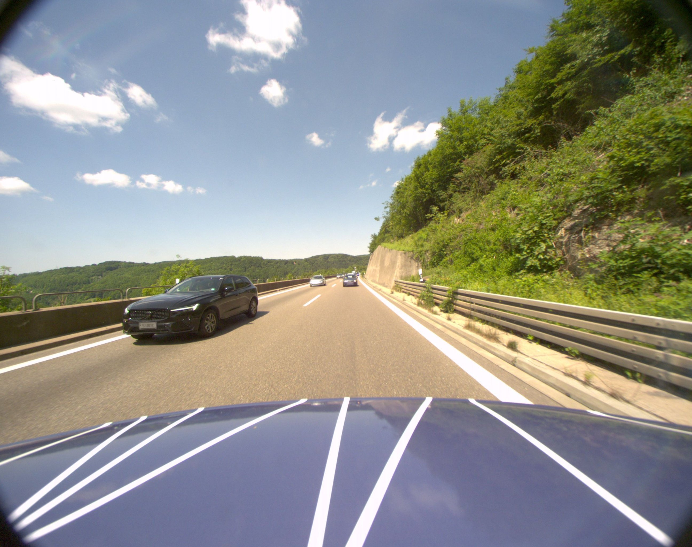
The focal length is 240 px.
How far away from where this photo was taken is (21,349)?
18.5ft

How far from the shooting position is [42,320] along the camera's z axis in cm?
604

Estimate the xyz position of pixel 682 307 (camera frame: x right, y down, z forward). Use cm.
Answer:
(485, 45, 352)

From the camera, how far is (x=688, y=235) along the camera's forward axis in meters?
4.80

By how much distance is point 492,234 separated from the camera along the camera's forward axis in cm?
1224

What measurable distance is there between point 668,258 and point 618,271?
86 cm

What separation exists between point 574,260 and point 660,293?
8.64ft

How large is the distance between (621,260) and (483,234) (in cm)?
863

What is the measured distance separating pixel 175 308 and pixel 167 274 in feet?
51.5

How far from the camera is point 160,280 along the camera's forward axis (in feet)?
56.7

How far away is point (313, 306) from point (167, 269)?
13.0 meters

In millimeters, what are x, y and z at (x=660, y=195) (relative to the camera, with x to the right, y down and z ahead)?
(6718, -1724, 5215)

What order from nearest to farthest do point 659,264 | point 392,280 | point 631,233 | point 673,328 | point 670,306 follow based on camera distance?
point 673,328
point 670,306
point 659,264
point 631,233
point 392,280

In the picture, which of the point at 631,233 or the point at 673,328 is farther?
the point at 631,233

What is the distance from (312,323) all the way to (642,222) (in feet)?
29.0

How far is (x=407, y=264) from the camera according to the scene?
18580 millimetres

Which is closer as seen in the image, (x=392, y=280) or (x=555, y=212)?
(x=555, y=212)

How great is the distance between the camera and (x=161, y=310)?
569 cm

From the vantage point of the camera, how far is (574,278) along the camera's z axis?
7.02m

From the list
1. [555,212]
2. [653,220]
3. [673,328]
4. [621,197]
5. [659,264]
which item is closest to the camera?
[673,328]

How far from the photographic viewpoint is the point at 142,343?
618 cm

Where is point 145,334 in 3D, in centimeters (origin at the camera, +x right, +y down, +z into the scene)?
(-462, 132, 555)

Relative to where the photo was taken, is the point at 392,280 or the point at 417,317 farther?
the point at 392,280
